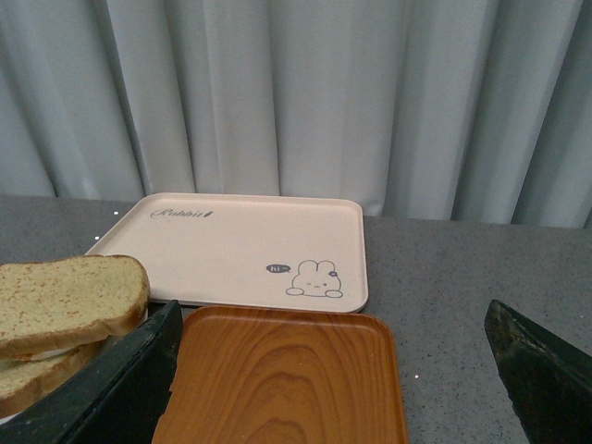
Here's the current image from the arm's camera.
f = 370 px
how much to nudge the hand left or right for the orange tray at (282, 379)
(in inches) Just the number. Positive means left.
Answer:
0.8
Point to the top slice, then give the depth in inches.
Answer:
(69, 300), 13.0 inches
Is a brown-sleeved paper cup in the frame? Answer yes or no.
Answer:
no
